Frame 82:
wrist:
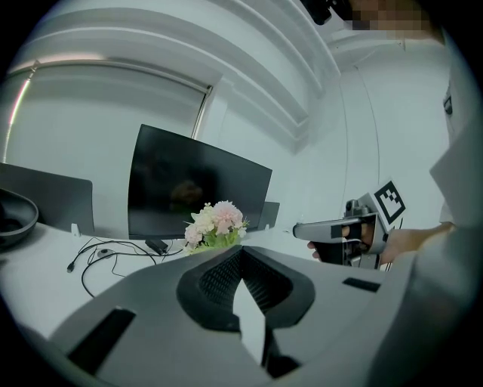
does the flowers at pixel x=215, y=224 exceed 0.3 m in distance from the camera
no
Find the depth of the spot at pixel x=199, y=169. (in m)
0.379 m
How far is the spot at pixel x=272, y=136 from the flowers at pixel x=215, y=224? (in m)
0.943 m
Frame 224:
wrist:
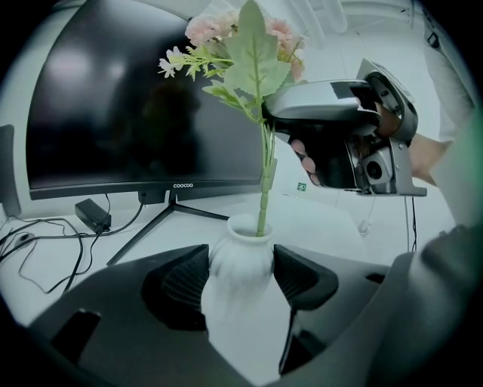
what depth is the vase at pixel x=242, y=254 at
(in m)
0.071 m
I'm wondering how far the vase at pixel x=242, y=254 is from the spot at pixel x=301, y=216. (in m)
0.462 m
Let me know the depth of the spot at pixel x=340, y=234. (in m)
0.325 m
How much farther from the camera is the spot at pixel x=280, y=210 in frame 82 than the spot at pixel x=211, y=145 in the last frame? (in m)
0.877 m
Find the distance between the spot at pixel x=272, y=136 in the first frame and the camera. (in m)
0.932 m
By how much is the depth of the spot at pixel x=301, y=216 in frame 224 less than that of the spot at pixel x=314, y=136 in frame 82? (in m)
0.619 m
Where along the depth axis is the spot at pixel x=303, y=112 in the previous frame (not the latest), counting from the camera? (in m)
1.050 m
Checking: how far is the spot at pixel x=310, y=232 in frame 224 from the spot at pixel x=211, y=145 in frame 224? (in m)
0.388 m
